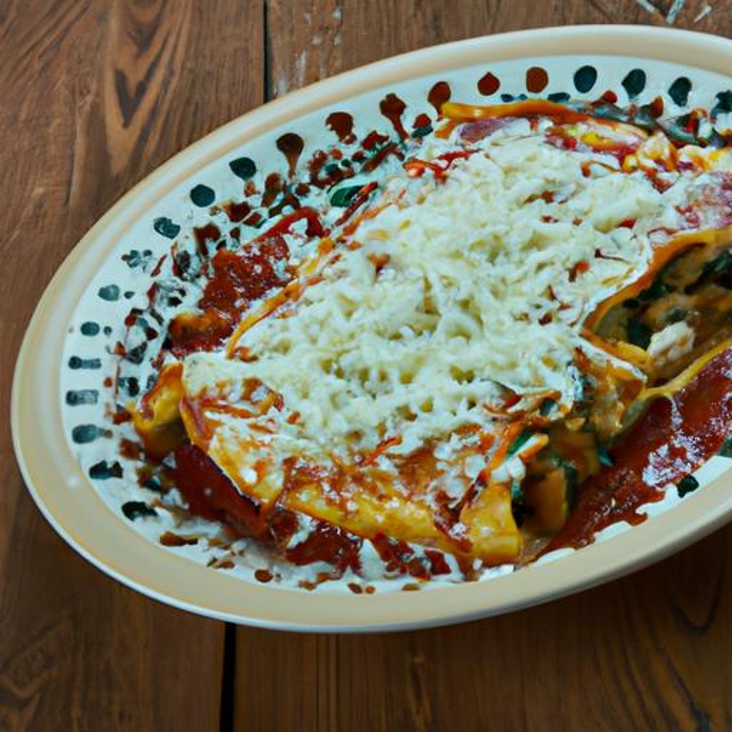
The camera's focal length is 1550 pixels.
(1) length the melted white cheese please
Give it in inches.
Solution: 5.7 inches
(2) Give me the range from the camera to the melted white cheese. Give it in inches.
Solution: 17.7 inches
